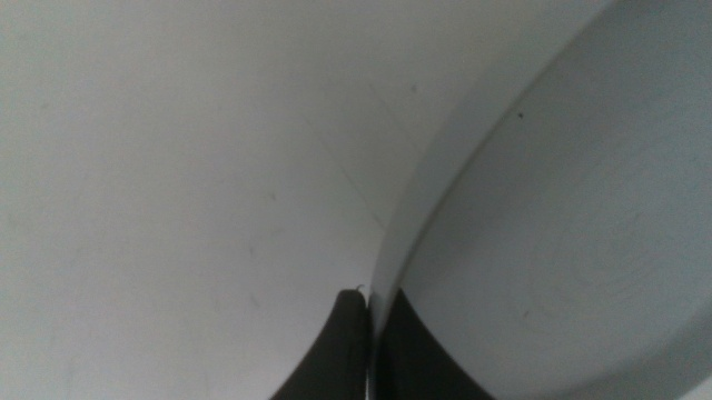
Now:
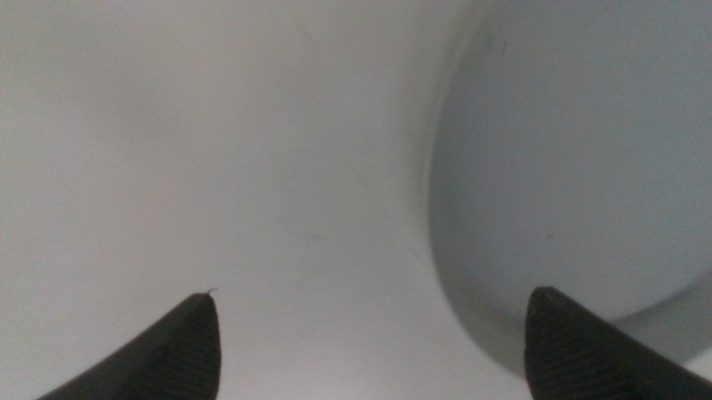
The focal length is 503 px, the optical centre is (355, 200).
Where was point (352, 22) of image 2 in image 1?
out of view
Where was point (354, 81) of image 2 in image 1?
[314, 28]
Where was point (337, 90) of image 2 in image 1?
[296, 37]
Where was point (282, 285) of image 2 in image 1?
[235, 244]
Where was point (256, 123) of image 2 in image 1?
[207, 69]
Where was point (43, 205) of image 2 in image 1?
out of view
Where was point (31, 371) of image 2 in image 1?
out of view
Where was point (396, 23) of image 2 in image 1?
out of view
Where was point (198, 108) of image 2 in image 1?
[144, 49]
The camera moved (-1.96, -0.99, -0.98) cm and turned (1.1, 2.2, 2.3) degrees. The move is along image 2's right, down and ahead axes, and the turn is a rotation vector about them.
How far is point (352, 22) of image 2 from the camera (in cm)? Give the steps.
In image 1: out of view, so can't triangulate
Depth ~ 15.6 cm
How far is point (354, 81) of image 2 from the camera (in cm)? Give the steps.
In image 1: (314, 28)
Lens distortion: small
Without the rotation = (314, 28) rotated by (-1.1, -2.2, -2.3) degrees = (288, 40)
Shift in x = 288 - 354 = -66 px
Pixels from centre = 288 - 355 = -67 px
Depth = (focal length * move right - pixels from centre * move ahead) / shift = (503 * (-1.96) - (-67) * (-0.98)) / (-66) = (-985.88 - 65.66) / (-66) = -1051.54 / (-66) = 15.9 cm
